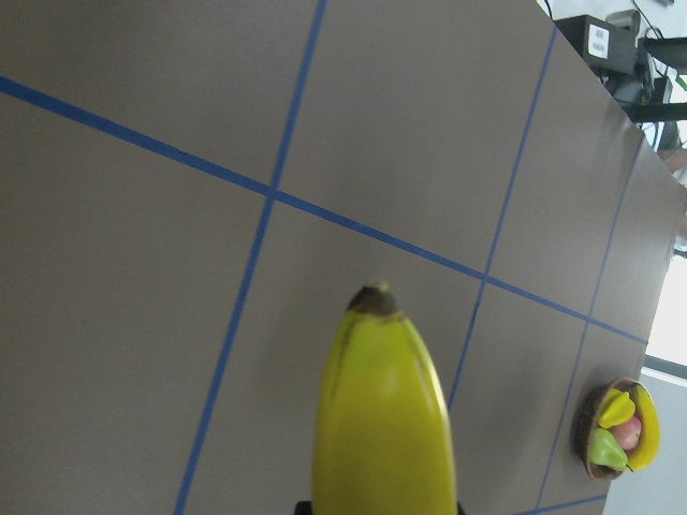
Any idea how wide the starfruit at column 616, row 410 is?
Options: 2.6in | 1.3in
2.6in
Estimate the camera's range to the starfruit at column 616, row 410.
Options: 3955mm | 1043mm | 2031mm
1043mm
